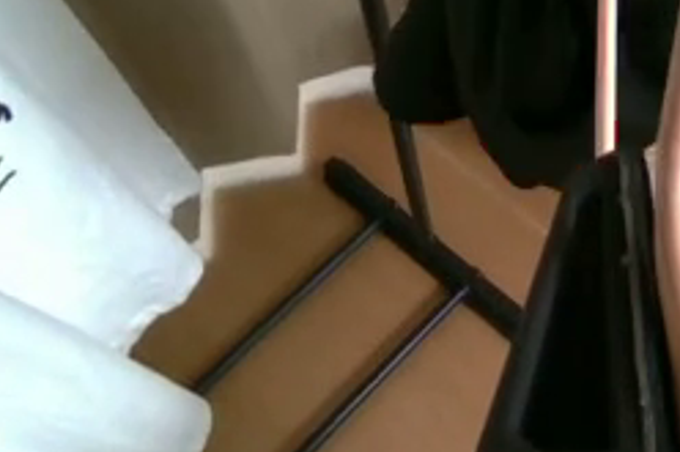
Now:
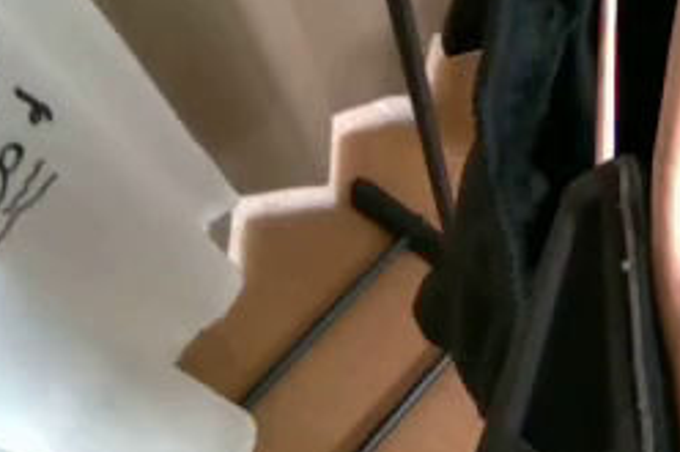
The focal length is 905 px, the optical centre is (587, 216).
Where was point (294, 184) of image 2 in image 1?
[262, 154]
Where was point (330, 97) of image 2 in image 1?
[299, 70]
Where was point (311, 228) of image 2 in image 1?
[280, 197]
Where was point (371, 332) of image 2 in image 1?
[337, 316]
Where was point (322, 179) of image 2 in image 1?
[290, 148]
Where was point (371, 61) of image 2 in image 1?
[351, 42]
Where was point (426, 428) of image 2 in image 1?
[385, 410]
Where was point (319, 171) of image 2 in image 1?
[287, 140]
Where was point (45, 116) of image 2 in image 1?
[4, 115]
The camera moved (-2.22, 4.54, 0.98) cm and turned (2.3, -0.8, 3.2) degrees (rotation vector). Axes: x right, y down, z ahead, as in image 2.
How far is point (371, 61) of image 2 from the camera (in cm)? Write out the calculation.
In image 1: (351, 42)
Lens distortion: small
Without the rotation = (351, 42) rotated by (-2.3, 0.8, -3.2) degrees = (358, 93)
Disparity in y = 93 - 61 = 32 px
Pixels from centre = 93 - 216 = -123 px
Depth = (focal length * move down - pixels from centre * move ahead) / disparity = (905 * 4.54 - (-123) * 0.98) / 32 = (4108.7 - (-120.54)) / 32 = 4229.24 / 32 = 132.2 cm
